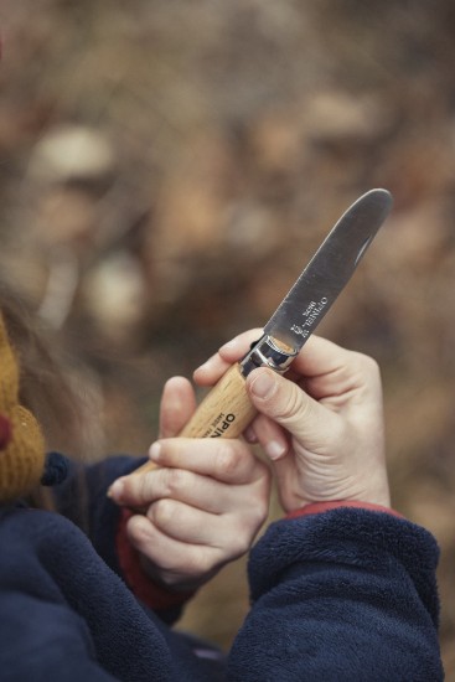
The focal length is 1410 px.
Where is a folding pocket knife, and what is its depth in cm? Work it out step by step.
Position in the image: (294, 319)
Opposite edges: (138, 470), (388, 192)
Apparent size = sqrt((388 - 138)**2 + (470 - 192)**2) = 374 px
Real size ~ 15.8 cm
Distance from the camera = focal length * real size / apparent size = 1410 * 15.8 / 374 = 59.6 cm
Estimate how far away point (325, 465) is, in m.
0.635
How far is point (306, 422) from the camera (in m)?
0.620
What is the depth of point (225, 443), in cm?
63.4
